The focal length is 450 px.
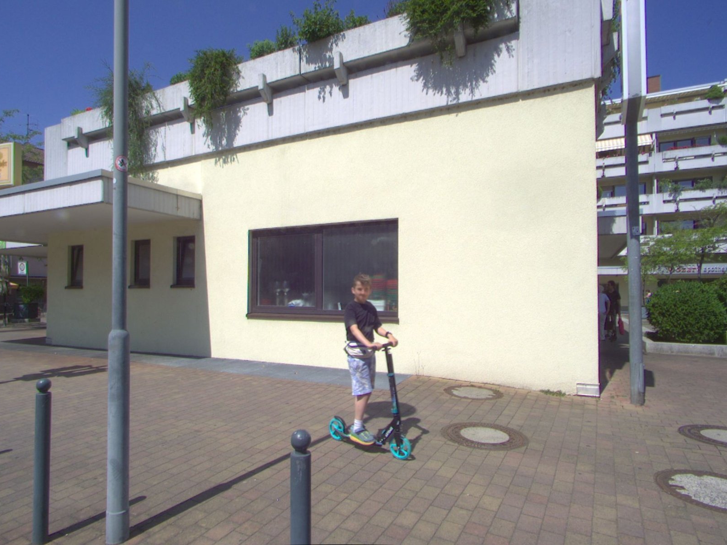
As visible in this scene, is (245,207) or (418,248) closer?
(418,248)

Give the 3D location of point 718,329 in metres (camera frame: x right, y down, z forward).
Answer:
(7.70, 1.21, 10.15)

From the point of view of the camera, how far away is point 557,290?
6.01m

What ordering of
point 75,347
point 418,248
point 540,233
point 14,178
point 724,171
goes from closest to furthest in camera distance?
point 540,233 → point 418,248 → point 14,178 → point 75,347 → point 724,171

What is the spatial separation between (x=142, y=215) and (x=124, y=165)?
21.8 feet

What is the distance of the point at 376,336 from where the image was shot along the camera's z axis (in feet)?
13.0

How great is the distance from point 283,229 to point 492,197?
359cm

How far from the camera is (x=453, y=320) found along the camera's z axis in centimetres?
653

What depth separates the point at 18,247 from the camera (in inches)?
538

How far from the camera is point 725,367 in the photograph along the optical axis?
874 cm

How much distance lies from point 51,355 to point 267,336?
4.62 meters

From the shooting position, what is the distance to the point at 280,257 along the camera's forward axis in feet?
34.6

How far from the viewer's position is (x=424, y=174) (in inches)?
268

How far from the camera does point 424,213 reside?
677cm

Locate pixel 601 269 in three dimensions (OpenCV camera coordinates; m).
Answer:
(2.98, -0.04, 5.79)

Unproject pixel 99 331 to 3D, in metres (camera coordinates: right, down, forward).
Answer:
(-6.06, 1.30, 9.88)

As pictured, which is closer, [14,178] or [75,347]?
[14,178]

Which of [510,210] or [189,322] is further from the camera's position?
[189,322]

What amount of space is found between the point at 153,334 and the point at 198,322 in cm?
130

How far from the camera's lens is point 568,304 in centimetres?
595

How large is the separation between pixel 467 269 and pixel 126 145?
4947 millimetres

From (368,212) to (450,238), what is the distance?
4.48ft

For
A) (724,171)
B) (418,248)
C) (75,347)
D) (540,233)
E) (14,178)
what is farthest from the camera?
(724,171)
